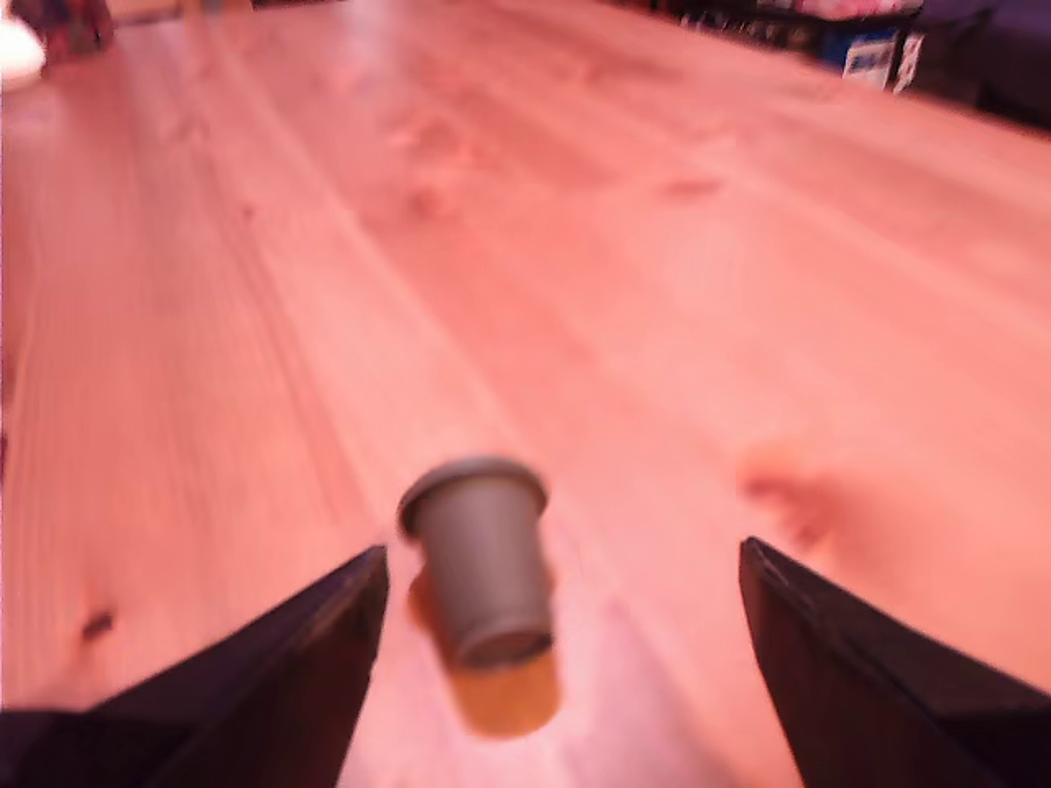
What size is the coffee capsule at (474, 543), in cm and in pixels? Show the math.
Physical span ~ 4.4 cm
Edge pixels: (471, 459), (479, 667)
Apparent span = sqrt((479 - 471)**2 + (667 - 459)**2) = 208 px
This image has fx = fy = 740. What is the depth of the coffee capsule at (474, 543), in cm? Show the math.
Distance = focal length * physical span / apparent span = 740 * 4.4 / 208 = 15.7 cm
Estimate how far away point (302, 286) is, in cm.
30.6
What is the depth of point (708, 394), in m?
0.239
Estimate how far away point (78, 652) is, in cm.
17.0
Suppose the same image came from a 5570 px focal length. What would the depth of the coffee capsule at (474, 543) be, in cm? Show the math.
Distance = focal length * physical span / apparent span = 5570 * 4.4 / 208 = 117.8 cm
